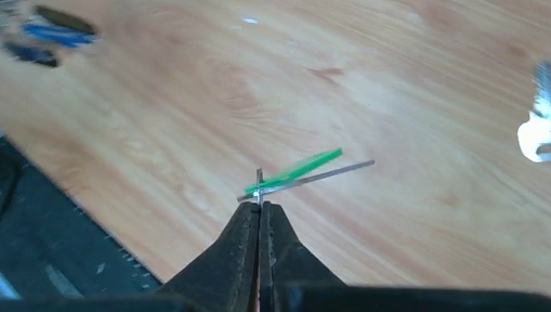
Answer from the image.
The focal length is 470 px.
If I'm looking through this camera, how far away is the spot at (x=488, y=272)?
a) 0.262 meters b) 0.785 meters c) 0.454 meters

a

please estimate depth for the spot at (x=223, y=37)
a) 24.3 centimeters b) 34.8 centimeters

b

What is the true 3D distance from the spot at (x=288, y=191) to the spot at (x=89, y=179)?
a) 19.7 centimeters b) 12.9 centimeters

a

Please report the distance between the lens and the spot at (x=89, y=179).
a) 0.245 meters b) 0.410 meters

b

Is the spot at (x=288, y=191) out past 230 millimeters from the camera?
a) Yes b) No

a

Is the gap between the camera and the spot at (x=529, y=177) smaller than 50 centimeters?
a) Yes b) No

a

